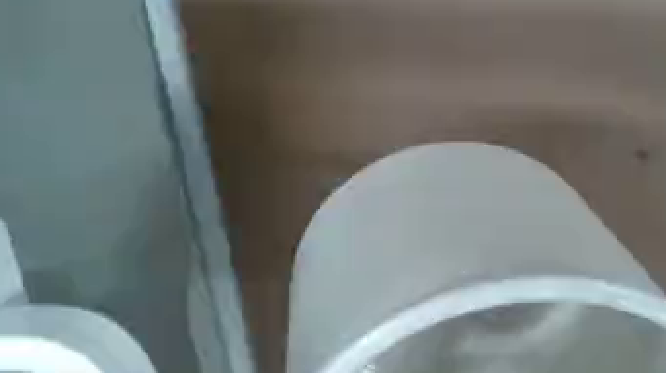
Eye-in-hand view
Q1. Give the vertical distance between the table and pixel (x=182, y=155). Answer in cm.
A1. About 1.8 cm

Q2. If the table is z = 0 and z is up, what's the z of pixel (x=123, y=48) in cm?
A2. About 5.0 cm

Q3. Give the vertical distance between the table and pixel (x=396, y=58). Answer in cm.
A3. About 0.0 cm

